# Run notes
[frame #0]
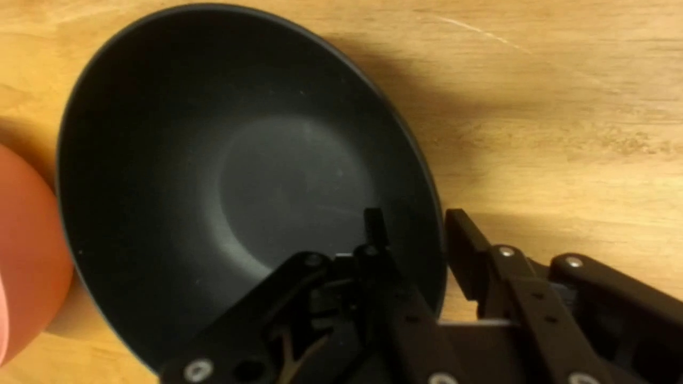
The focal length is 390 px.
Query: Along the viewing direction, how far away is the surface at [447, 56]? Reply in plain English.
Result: Its depth is about 0.172 metres.
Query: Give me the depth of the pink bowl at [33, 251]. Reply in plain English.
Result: It's 0.230 metres away.
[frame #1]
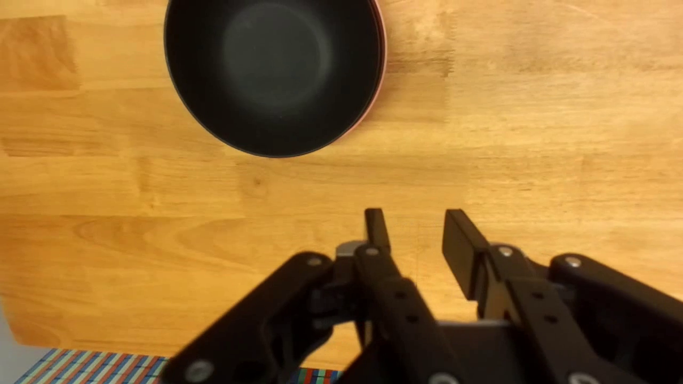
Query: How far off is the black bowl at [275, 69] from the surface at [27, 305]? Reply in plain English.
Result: Roughly 0.528 metres.
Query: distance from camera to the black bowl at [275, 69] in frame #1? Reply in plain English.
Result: Somewhere near 0.402 metres.
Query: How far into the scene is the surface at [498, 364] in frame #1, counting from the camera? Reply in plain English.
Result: Its depth is about 0.083 metres.
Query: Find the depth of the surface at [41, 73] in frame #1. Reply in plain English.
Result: The camera is 0.448 metres from the surface at [41, 73] in frame #1.
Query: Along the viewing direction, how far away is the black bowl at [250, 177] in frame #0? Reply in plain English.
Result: Maybe 0.214 metres.
